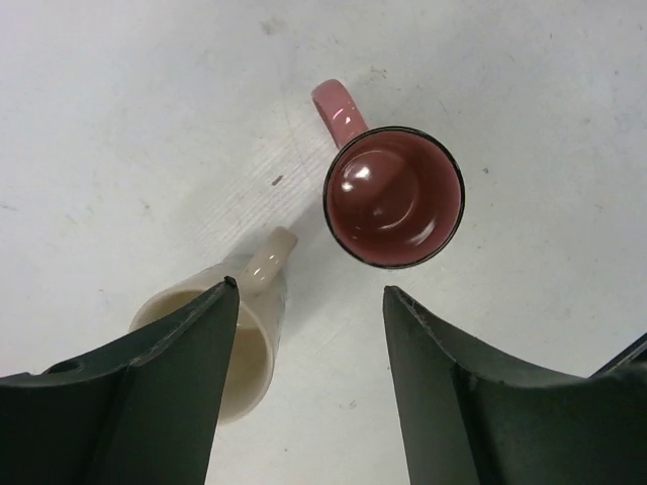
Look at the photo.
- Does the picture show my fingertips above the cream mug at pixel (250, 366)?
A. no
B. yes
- B. yes
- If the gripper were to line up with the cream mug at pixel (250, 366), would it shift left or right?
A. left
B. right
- A. left
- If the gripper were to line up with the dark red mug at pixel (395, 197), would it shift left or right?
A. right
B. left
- A. right
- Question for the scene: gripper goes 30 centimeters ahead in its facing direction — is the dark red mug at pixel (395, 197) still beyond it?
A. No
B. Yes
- A. No
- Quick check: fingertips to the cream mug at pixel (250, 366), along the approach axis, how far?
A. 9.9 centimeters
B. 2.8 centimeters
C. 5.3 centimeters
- B. 2.8 centimeters
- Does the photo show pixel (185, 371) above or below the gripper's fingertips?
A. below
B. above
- A. below
